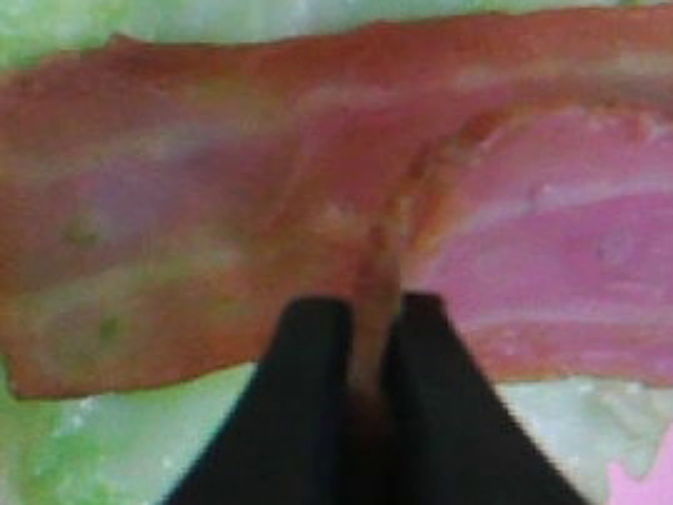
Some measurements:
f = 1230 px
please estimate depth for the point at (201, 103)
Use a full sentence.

The point at (201, 103) appears at a camera distance of 6.2in.

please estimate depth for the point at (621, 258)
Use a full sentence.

The point at (621, 258) appears at a camera distance of 5.9in.

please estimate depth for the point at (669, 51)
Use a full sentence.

The point at (669, 51) appears at a camera distance of 6.6in.

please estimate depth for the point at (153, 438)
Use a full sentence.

The point at (153, 438) appears at a camera distance of 6.6in.

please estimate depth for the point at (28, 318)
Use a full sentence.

The point at (28, 318) appears at a camera distance of 6.2in.

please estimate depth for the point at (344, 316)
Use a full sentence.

The point at (344, 316) appears at a camera distance of 4.5in.

